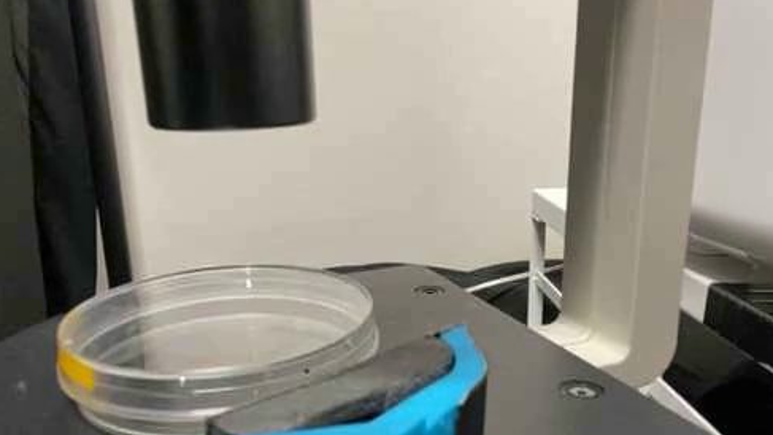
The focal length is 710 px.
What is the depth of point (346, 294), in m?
0.229
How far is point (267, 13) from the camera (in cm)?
17.4
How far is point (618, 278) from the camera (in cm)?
23.9
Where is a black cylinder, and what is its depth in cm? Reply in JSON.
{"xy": [223, 19], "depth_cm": 17.1}
